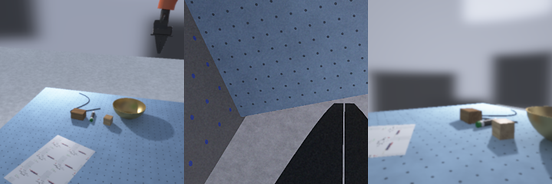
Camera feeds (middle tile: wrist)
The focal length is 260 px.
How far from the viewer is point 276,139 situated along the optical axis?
5.406 ft

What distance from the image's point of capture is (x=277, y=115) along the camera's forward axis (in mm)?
1559

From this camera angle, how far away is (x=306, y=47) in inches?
19.84

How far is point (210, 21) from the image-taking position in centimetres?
52.7

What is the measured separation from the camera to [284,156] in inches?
67.04

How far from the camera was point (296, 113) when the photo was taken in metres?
1.524

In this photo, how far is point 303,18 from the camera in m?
0.478

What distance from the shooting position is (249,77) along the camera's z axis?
1.857 feet
